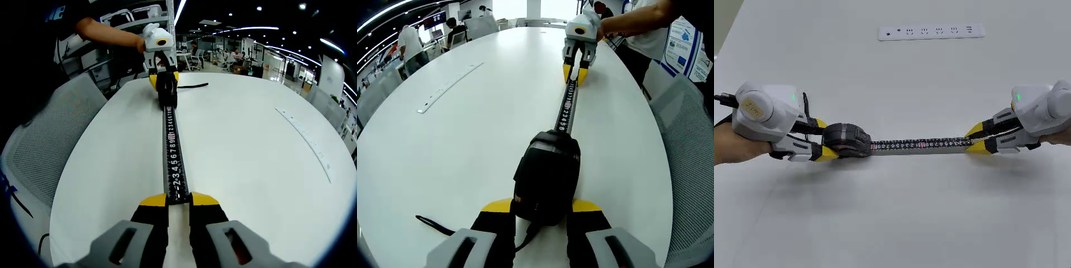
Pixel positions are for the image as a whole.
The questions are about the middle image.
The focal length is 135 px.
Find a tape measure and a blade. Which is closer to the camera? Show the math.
Tape measure: pixel (546, 179), depth ≈ 8.4 cm
Blade: pixel (567, 103), depth ≈ 26.2 cm
Compare the depths: 8.4 < 26.2
Closer: tape measure
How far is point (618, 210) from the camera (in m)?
0.141
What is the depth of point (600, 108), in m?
0.272
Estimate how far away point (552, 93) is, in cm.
29.2
